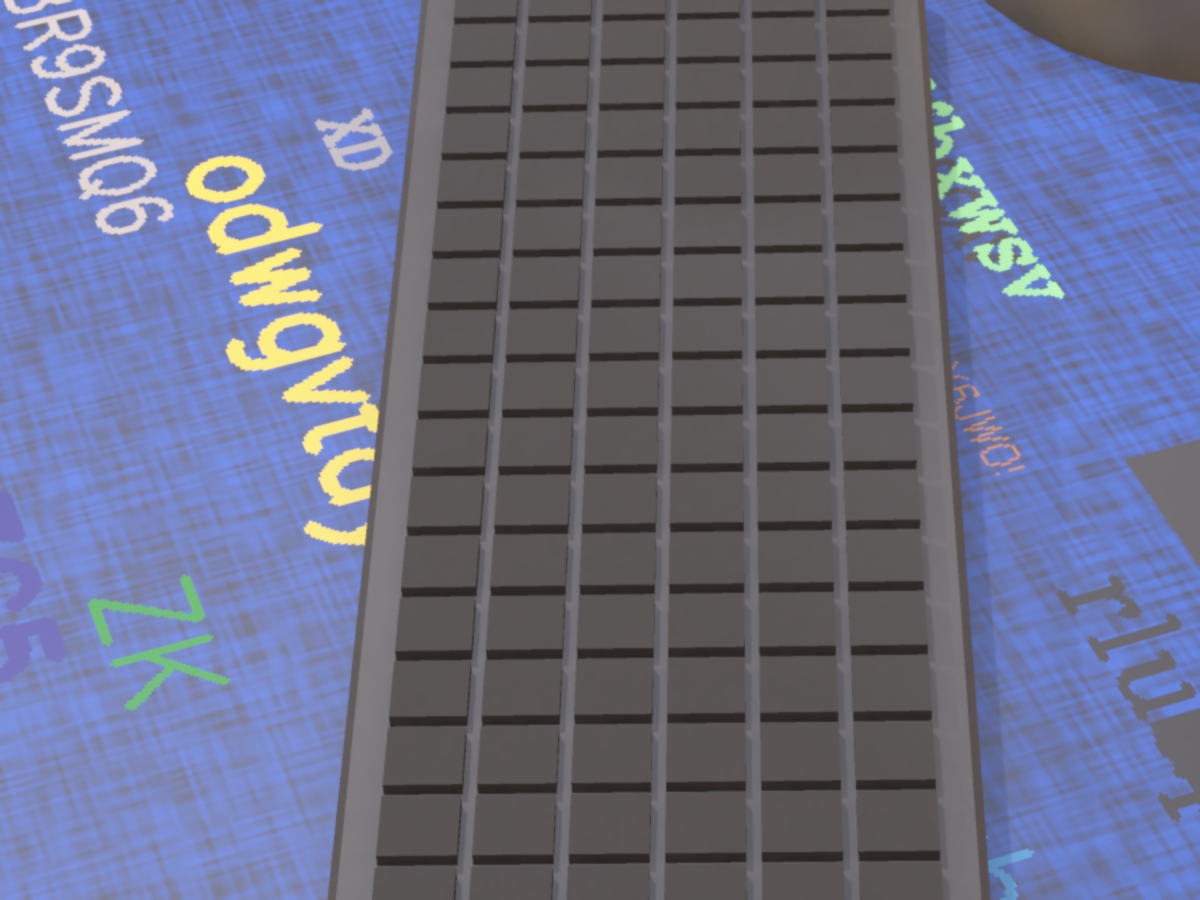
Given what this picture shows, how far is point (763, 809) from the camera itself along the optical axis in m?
0.723

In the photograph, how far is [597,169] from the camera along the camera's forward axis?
2.888ft

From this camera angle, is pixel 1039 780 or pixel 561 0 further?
pixel 561 0

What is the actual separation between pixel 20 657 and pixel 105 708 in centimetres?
2.6

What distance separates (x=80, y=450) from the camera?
837 millimetres

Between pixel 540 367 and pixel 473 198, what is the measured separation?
65 millimetres

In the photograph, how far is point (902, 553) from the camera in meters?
0.776

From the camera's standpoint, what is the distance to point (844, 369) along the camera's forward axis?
82.2 centimetres

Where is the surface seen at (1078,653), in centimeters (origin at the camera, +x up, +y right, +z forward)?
(-4.3, 10.2, 77.6)

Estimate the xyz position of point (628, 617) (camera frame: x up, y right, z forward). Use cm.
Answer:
(-3.5, 0.6, 76.5)

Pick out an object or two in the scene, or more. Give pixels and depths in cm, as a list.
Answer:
- keyboard [665,470]: 80.3 cm

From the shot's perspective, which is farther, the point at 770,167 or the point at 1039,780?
the point at 770,167

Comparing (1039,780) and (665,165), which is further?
(665,165)

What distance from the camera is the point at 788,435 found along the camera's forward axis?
80.6 centimetres

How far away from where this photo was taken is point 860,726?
29.09 inches

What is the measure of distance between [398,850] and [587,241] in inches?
7.78

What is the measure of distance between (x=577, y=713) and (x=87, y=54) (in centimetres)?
29.2

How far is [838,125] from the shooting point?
889 millimetres
